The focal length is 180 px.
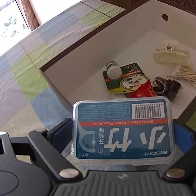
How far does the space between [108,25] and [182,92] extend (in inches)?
8.72

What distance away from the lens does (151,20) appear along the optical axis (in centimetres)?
46.8

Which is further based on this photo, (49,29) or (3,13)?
(3,13)

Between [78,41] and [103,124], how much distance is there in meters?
0.257

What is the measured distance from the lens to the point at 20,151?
0.318ft

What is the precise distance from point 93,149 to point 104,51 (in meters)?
0.320

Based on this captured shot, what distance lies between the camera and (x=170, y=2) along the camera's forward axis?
1.231 feet

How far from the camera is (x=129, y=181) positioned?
0.197ft

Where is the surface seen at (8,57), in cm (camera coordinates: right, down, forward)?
(-32.0, -13.3, 57.5)

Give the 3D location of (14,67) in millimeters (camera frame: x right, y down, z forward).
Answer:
(-271, -89, 536)

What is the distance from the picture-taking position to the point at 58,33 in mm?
587

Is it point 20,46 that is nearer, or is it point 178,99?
point 178,99

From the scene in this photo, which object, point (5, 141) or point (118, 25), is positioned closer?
point (5, 141)

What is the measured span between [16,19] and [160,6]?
2.498 m

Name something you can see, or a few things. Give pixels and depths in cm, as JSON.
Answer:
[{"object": "small bottle", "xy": [113, 70], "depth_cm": 39.7}, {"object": "cream clip", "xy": [171, 56], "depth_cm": 37.9}, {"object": "blue dental floss pick box", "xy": [124, 116], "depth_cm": 14.2}]

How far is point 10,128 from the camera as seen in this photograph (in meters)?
0.414

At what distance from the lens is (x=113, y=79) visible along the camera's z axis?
0.413 m

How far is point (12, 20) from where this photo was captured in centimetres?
230.7
